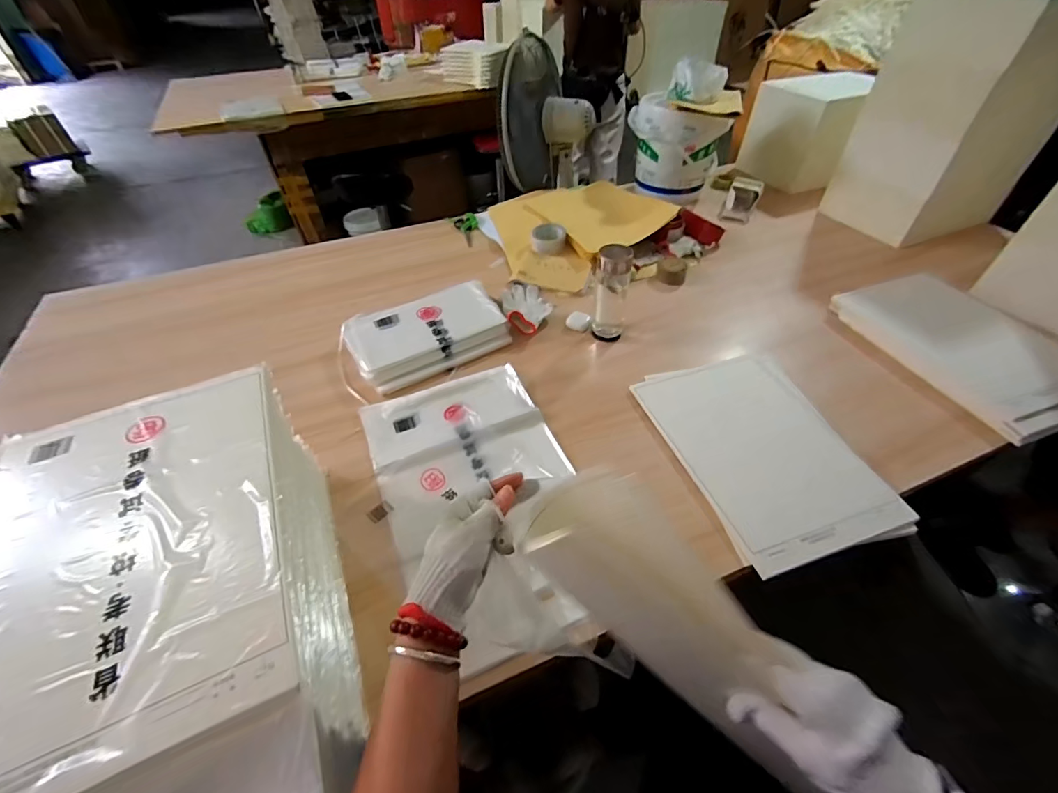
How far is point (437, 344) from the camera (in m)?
0.90
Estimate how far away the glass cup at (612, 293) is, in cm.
88.7
